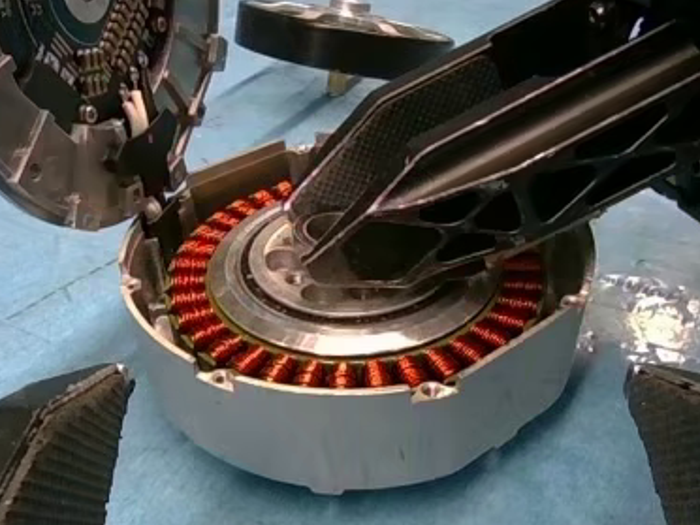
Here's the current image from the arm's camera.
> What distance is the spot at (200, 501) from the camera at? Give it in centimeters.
13.8 centimeters.
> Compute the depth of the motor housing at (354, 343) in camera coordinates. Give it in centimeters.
13.5 centimeters.
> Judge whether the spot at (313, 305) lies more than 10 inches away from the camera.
No.
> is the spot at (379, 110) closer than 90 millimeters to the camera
No.
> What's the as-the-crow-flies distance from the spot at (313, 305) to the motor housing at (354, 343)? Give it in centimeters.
1.3 centimeters.
